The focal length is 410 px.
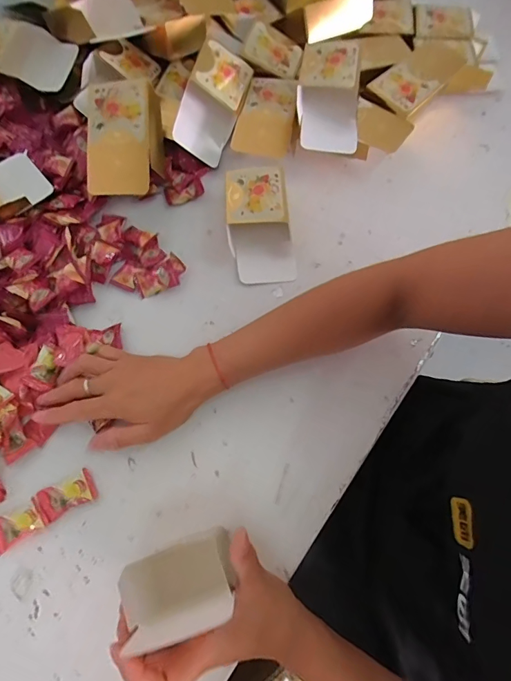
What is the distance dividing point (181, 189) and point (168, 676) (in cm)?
48.3

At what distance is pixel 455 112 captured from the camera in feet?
1.886

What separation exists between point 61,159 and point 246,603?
1.698 ft

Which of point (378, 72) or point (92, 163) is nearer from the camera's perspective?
point (92, 163)

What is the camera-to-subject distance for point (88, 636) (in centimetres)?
34.8

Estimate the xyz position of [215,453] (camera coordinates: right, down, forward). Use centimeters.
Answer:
(-3.9, 11.2, 40.4)

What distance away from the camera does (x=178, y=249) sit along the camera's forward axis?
1.610ft

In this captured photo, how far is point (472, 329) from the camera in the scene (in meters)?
0.328

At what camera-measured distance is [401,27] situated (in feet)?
1.914

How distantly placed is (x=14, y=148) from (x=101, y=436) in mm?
390

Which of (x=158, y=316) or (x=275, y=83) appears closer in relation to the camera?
(x=158, y=316)

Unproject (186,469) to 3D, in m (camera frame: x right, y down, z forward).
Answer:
(-0.068, 0.126, 0.397)

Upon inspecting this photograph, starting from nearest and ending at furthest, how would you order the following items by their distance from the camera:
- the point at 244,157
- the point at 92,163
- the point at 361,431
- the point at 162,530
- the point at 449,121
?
the point at 162,530
the point at 361,431
the point at 92,163
the point at 244,157
the point at 449,121

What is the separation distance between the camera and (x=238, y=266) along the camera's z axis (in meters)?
0.476

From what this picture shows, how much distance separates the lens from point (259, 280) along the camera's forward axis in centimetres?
47.6

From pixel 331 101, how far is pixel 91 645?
60.9 cm

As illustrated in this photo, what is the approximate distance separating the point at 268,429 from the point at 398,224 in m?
0.304

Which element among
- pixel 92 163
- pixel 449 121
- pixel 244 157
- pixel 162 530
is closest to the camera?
pixel 162 530

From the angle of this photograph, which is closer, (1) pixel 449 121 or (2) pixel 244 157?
(2) pixel 244 157

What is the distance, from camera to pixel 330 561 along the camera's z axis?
0.444 m

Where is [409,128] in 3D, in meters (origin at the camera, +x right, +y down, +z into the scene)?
(0.199, -0.275, 0.528)

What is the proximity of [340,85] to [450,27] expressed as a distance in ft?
0.848

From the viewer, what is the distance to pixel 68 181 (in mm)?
501
